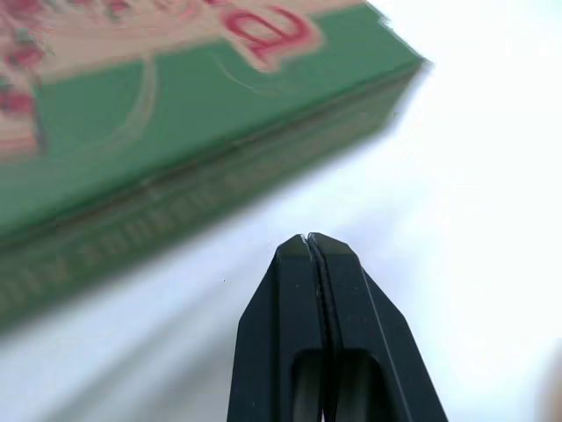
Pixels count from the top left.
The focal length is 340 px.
viewer distance to point (x=216, y=93) (cm) = 11.6
camera range to point (x=14, y=83) (cm) = 10.1
more remote of point (x=378, y=20) and point (x=164, y=141) = point (x=378, y=20)
point (x=153, y=381) camera range (cm) = 11.6
